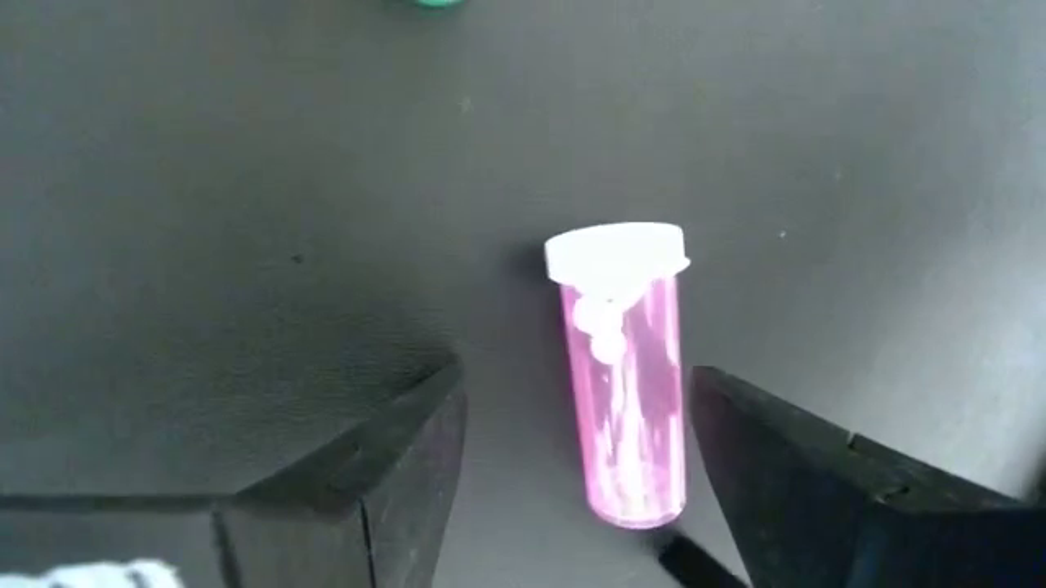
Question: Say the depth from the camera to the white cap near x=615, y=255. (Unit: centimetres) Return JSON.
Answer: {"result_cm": 10.3}

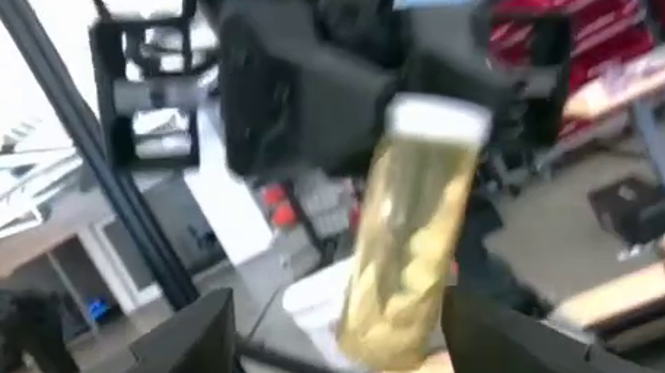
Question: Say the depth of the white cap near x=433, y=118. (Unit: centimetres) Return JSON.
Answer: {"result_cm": 10.5}

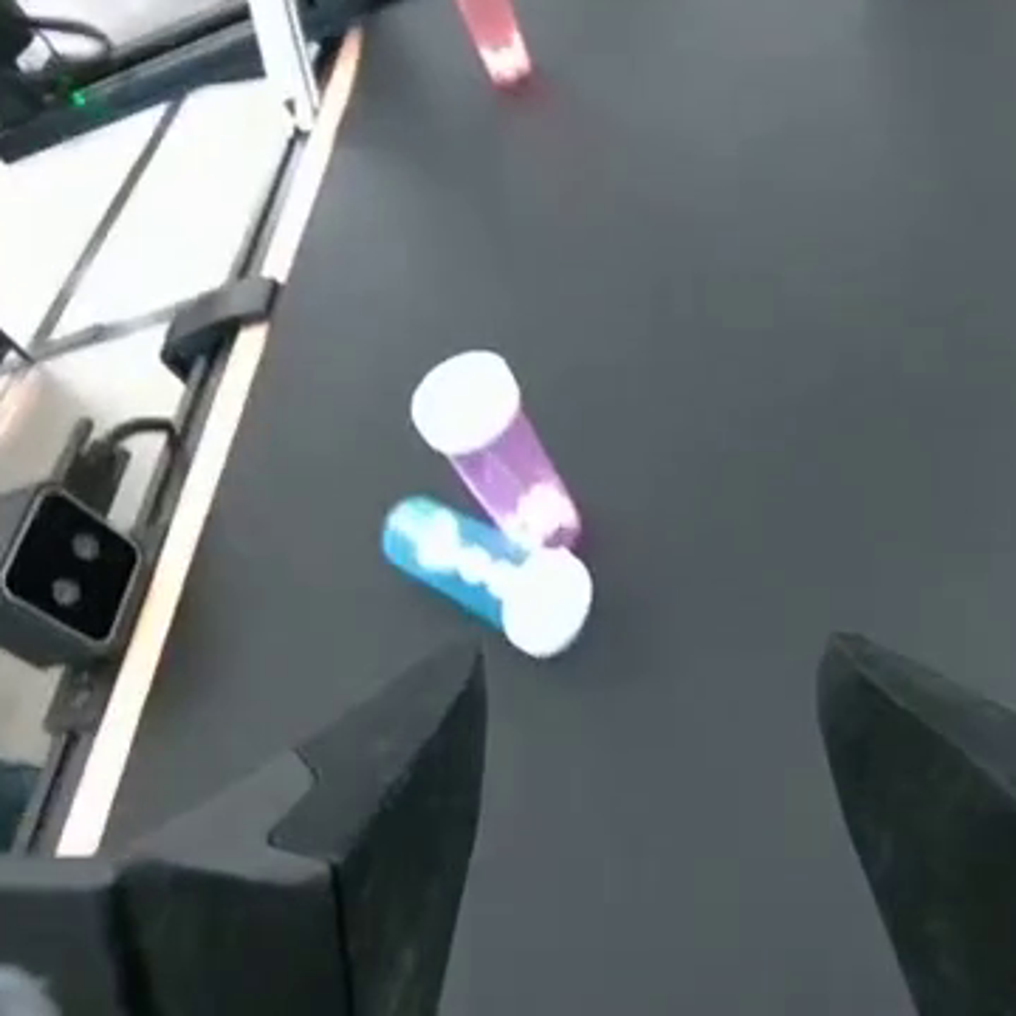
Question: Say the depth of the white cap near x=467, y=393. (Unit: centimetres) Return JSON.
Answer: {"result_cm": 22.6}

